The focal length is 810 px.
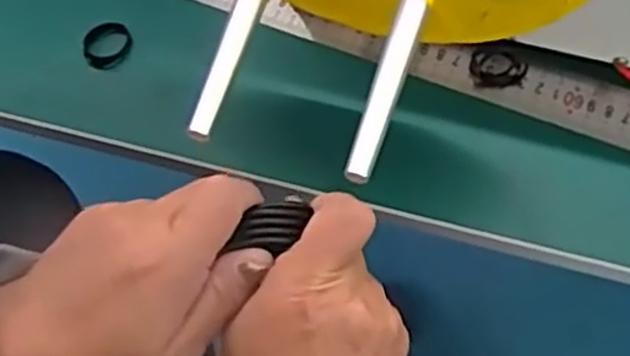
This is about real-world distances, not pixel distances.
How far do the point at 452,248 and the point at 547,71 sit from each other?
27.69 inches

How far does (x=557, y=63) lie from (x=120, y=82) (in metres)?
0.252

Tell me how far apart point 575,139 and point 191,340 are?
24.8 centimetres

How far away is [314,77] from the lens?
462 millimetres

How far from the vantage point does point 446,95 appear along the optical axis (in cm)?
46.0

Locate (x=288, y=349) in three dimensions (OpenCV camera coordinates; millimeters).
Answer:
(-9, 62, 298)

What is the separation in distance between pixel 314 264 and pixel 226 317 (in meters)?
0.042

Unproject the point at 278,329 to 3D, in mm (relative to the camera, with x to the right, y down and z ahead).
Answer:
(-13, 55, 300)

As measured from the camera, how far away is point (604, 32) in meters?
0.426

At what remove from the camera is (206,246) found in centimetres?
30.3

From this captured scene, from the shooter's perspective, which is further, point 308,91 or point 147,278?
point 308,91

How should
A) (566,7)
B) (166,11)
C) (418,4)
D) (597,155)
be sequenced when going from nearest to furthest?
(418,4) → (566,7) → (597,155) → (166,11)

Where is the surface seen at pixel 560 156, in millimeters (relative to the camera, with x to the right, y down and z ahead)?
(135, -12, 441)

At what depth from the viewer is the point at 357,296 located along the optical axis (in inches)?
11.94

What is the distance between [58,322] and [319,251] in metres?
0.099

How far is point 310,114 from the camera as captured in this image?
458mm

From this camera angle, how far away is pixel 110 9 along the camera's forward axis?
48.6 cm

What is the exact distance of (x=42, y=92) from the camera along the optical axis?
0.468 meters

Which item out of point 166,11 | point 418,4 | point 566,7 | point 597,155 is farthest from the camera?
point 166,11

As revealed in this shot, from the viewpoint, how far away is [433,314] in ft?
3.864

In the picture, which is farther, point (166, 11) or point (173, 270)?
point (166, 11)

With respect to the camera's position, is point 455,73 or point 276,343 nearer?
point 276,343
